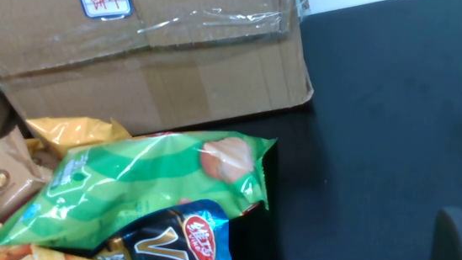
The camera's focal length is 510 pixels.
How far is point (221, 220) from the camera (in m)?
0.328
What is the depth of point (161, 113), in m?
0.491
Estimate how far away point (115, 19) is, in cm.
41.7
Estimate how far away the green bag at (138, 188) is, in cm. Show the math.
Physical span ≈ 16.4 cm
Edge pixels: (20, 209), (262, 168)
Apparent span = sqrt((262 - 20)^2 + (209 - 168)^2) = 245 px
Distance = focal length * physical span / apparent span = 510 * 16.4 / 245 = 34.1 cm
